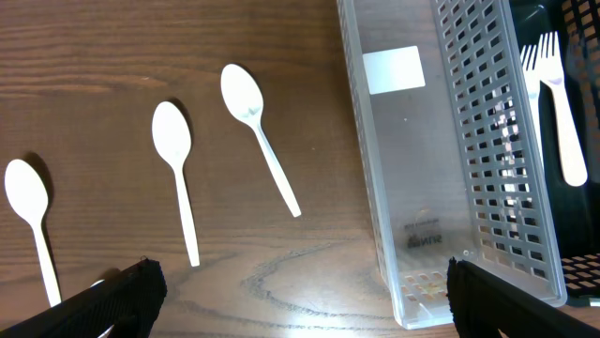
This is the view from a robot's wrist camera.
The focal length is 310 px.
<question>what depth is the white fork near (548, 66) at
[m]</question>
<answer>The white fork near (548, 66) sits about 0.313 m away.</answer>
<question>What left-right shift would put the TCP in line with the white fork near (548, 66) (m)?</question>
<answer>0.256 m to the right, roughly.</answer>
<question>how far is the white plastic spoon near (172, 136) away from the gripper tips
[m]</question>
<answer>0.263 m, roughly.</answer>
